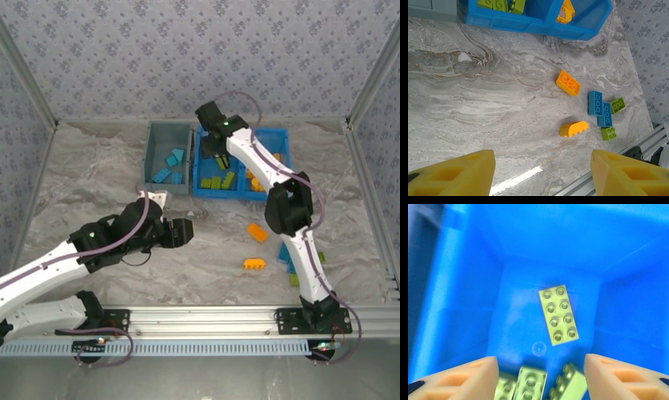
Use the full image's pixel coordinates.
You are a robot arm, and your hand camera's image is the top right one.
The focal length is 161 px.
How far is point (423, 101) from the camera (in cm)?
23.6
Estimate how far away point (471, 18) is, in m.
0.26
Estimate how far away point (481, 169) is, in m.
0.08
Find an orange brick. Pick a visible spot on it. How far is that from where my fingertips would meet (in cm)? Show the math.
Where the fingertips would meet: pixel (542, 158), depth ≈ 9.3 cm
Orange brick: pixel (569, 82), depth ≈ 37.6 cm
Ahead = object depth - fingertip depth = 37.6 - 9.3 = 28.3 cm
Right of the fingertips ≈ 6.5 cm
Down from the fingertips ≈ -7.2 cm
Total distance = √(ahead² + right² + down²) = √(28.3² + 6.5² + (-7.2)²) = 29.9 cm
